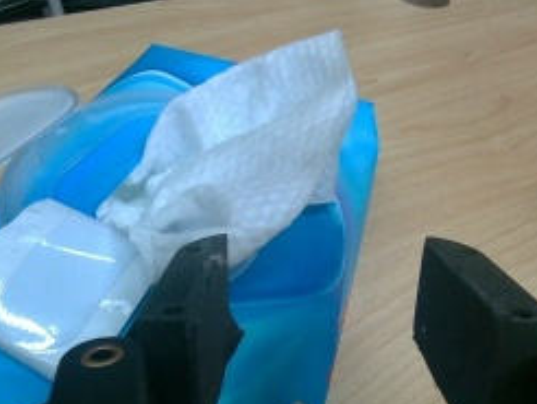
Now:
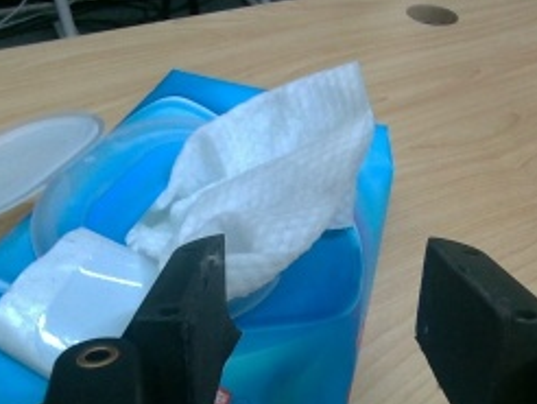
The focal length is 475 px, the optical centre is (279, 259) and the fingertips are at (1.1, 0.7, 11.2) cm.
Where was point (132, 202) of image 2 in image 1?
[104, 174]
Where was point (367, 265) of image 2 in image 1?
[350, 242]
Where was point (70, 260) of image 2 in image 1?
[34, 232]
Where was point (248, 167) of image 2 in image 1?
[225, 138]
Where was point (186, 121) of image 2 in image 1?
[164, 94]
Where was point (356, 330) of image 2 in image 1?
[339, 309]
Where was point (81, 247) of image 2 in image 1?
[47, 219]
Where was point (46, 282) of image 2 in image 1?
[7, 253]
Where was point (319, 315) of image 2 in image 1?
[299, 293]
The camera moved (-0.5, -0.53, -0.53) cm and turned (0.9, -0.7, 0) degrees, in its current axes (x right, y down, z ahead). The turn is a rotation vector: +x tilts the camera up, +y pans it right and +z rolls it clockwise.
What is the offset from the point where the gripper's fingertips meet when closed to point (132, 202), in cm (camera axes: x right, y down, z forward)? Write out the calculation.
Same point in image 1: (104, 174)
Lens distortion: small
Without the rotation = (104, 174) rotated by (-0.9, 0.7, 0) degrees = (111, 182)
Parallax in x = 111 - 132 = -21 px
Pixels from centre = 111 - 279 = -168 px
Depth = (focal length * move right - pixels from centre * move ahead) / parallax = (475 * (-0.5) - (-168) * (-0.53)) / (-21) = (-237.5 - 89.04) / (-21) = -326.54 / (-21) = 15.5 cm
Right of the camera = (x - centre x) * depth / focal length = (132 - 279) * 15.5 / 475 = -4.8 cm
Down from the camera = (y - centre y) * depth / focal length = (202 - 259) * 15.5 / 475 = -1.9 cm
From the fingertips = (right, down, depth) - fingertips = (-4.8, -1.9, 15.5) - (1.1, 0.7, 11.2) = (-5.9, -2.6, 4.3) cm
Between the fingers? no
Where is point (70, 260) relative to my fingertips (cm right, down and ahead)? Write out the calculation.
Same point in image 1: (34, 232)
Lens distortion: small
Without the rotation = (34, 232) rotated by (-0.9, 0.7, 0) degrees = (41, 240)
Parallax in x = 41 - 70 = -29 px
Pixels from centre = 41 - 279 = -238 px
Depth = (focal length * move right - pixels from centre * move ahead) / parallax = (475 * (-0.5) - (-238) * (-0.53)) / (-29) = (-237.5 - 126.14) / (-29) = -363.64 / (-29) = 12.5 cm
Right of the camera = (x - centre x) * depth / focal length = (70 - 279) * 12.5 / 475 = -5.5 cm
Down from the camera = (y - centre y) * depth / focal length = (260 - 259) * 12.5 / 475 = 0.0 cm
From the fingertips = (right, down, depth) - fingertips = (-5.5, 0.0, 12.5) - (1.1, 0.7, 11.2) = (-6.6, -0.7, 1.3) cm
Between the fingers? no
